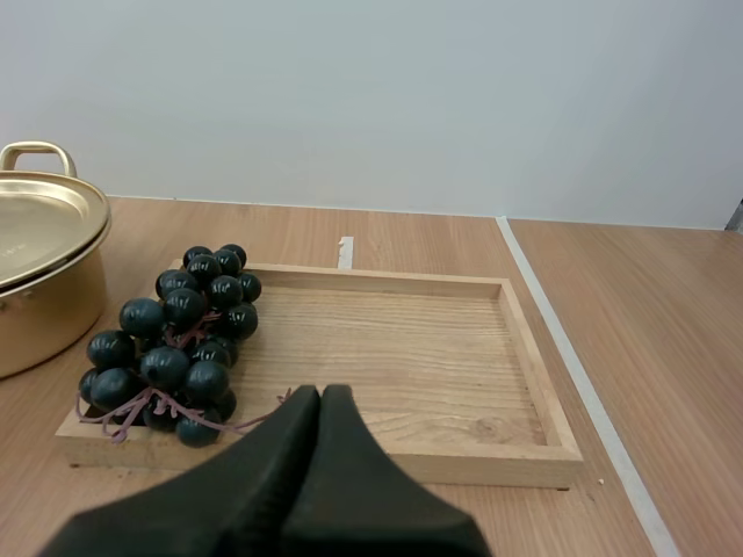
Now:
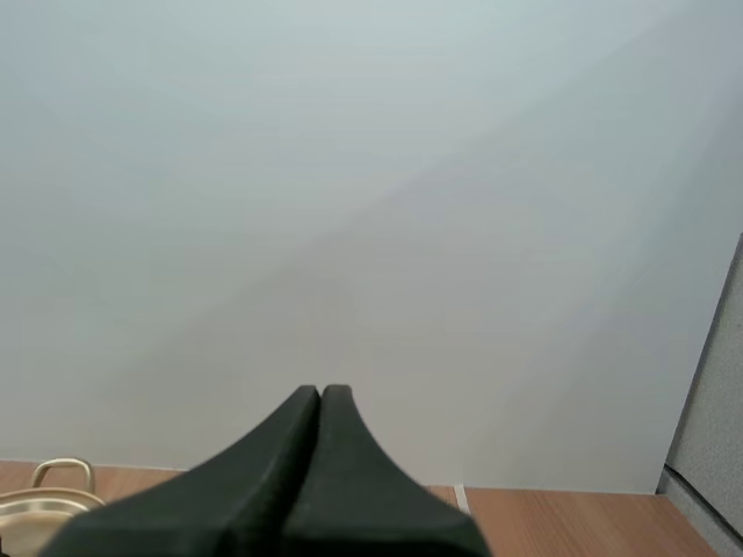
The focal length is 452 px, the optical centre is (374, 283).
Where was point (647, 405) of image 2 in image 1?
out of view
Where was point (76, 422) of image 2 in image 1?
[55, 140]
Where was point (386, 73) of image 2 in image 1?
out of view
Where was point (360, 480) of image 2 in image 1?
on the gripper
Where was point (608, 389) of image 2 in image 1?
[704, 86]
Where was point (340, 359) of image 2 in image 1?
[365, 40]
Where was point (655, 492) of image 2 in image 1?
[725, 228]
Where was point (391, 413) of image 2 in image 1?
[427, 121]
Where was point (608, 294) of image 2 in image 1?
out of view
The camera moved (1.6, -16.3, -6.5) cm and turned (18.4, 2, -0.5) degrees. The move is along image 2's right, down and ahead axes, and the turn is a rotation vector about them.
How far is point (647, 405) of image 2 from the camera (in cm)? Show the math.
Match in image 1: out of view, so can't triangulate
Depth by eye: about 53.0 cm
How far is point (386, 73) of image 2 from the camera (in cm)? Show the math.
Match in image 1: out of view, so can't triangulate
Depth by eye: about 41.0 cm
